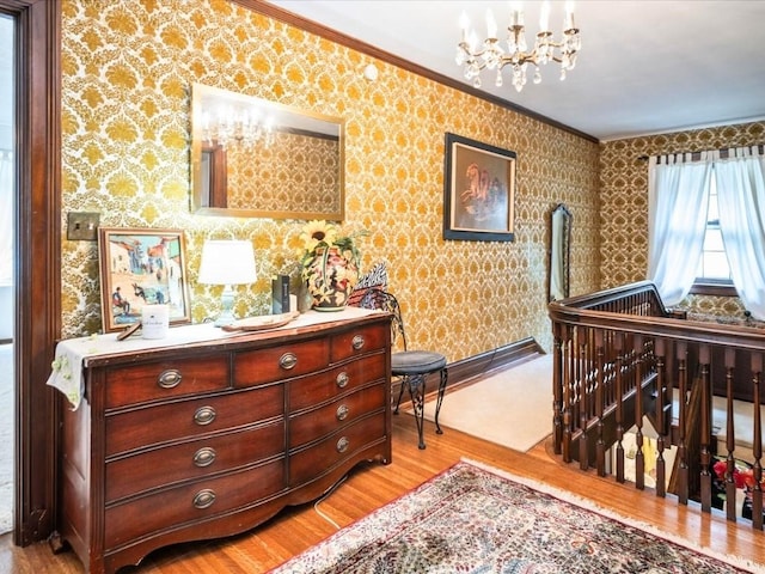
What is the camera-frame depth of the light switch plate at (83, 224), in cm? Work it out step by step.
Edge pixels: (66, 225), (99, 225)
True size parallel to the image plane ≈ 14.7 cm
Size in pixels = 99 − 66 = 33 px
Focal length ≈ 470 px
Distance from the camera = focal length × true size / size in pixels = 470 × 14.7 / 33 = 209.4 cm
